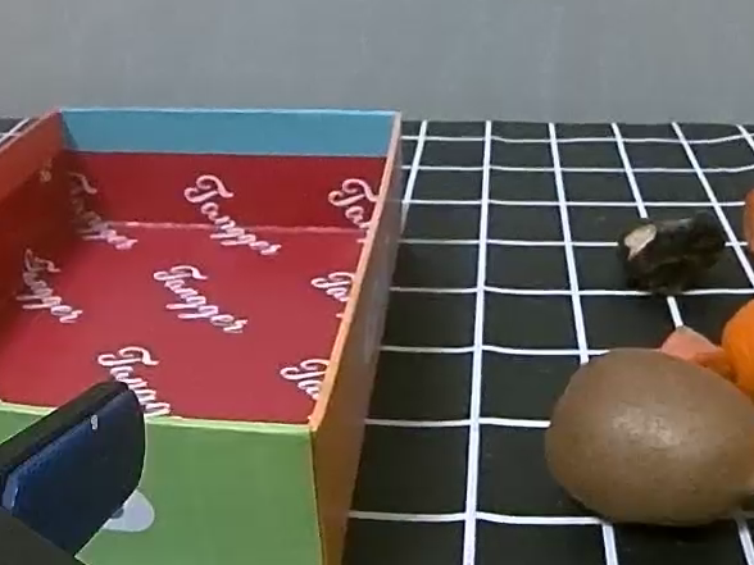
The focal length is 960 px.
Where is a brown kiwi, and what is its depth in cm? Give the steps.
Pixel: (650, 441)
Edges: (630, 523), (690, 364)
Apparent size = √((690 - 630)² + (523 - 364)²) = 170 px
Actual size ≈ 4.5 cm
Depth = focal length × actual size / apparent size = 960 × 4.5 / 170 = 25.4 cm
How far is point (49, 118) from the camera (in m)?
0.407
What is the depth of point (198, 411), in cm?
29.3
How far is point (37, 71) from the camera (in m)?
0.643
